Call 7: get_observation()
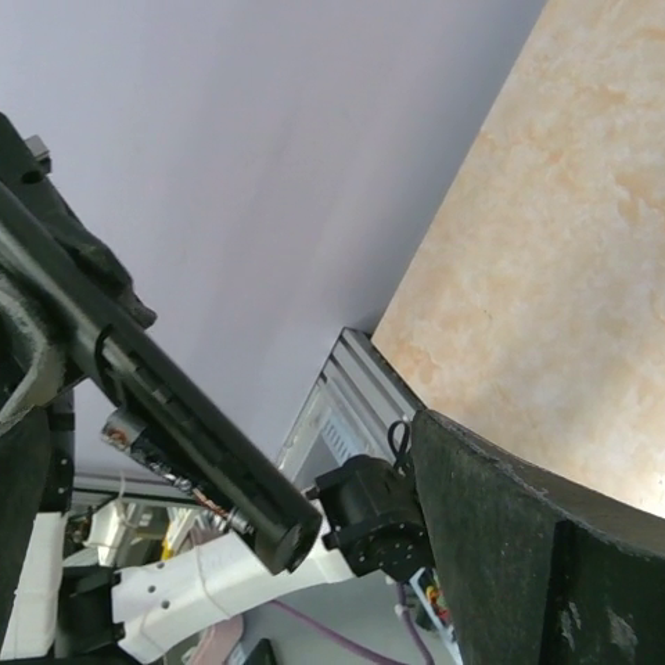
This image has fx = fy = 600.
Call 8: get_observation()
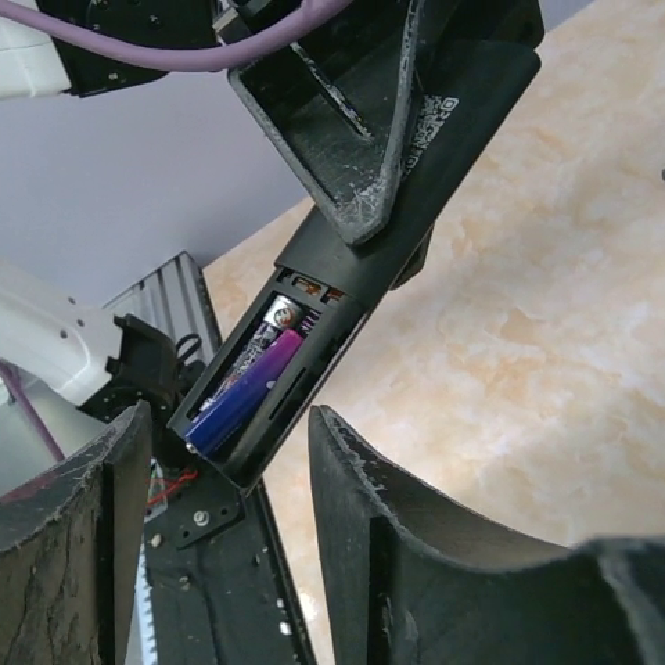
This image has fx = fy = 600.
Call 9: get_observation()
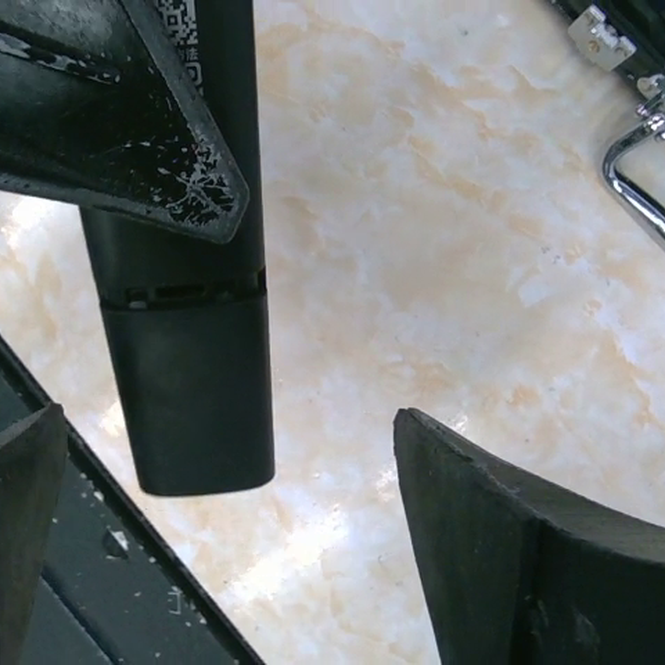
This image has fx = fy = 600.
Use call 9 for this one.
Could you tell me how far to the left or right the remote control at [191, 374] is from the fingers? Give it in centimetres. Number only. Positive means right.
-0.9
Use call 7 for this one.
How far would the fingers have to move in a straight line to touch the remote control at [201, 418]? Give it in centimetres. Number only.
2.6
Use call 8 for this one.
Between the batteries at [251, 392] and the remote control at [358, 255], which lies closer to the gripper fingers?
batteries
